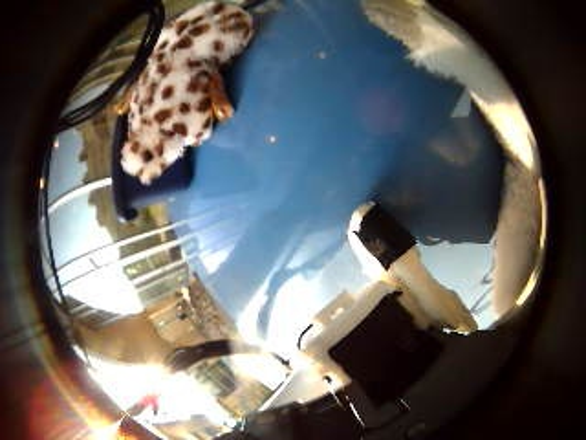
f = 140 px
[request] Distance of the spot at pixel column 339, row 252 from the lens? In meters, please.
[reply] Approximately 0.071 meters.
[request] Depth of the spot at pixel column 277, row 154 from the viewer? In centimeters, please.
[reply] I'd estimate 7.8 centimeters.
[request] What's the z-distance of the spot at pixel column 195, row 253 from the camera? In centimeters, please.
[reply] 24.4 centimeters, roughly.
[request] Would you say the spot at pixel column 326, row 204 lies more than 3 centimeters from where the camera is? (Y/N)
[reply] Y.
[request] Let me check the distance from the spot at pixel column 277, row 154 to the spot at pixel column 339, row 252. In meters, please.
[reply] Roughly 0.065 meters in a straight line.
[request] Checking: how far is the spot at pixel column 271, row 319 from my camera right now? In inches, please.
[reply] Roughly 5.3 inches from the viewpoint.
